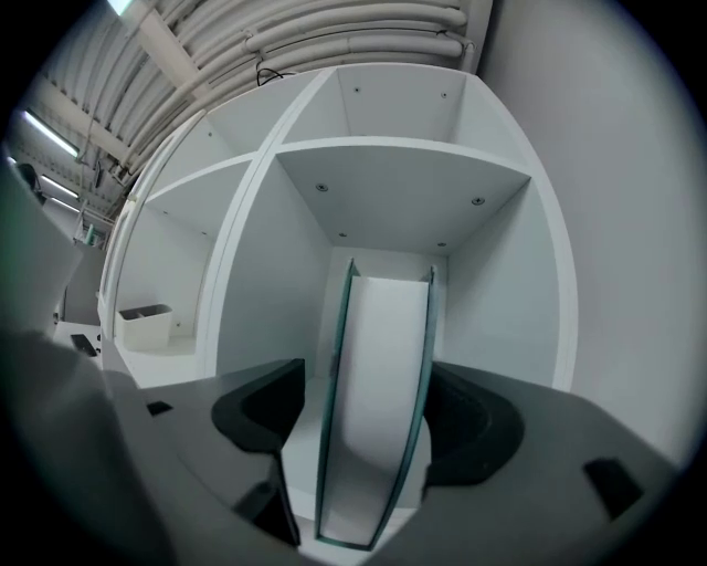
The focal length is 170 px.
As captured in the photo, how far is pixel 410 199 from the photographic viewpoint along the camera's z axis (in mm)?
178

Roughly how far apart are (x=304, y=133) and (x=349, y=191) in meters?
0.107

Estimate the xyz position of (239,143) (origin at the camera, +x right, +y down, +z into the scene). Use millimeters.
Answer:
(-375, -447, 379)

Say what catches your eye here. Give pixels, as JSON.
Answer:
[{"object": "teal book", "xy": [377, 376]}]

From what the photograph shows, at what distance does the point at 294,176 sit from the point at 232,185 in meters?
0.102

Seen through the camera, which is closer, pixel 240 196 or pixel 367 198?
pixel 240 196

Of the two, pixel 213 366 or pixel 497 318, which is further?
pixel 497 318

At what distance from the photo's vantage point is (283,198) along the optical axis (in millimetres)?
165

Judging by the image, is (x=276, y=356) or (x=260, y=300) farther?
(x=276, y=356)

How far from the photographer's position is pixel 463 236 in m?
0.226

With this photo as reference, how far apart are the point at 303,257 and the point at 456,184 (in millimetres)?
208

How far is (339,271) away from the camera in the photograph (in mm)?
345

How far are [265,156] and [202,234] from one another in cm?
43.6

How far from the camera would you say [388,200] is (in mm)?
187

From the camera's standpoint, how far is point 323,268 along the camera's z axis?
12.30 inches

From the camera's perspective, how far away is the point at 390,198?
0.182m

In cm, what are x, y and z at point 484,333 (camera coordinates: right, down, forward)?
(15.5, 6.2, 16.7)

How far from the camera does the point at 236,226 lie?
0.386 ft
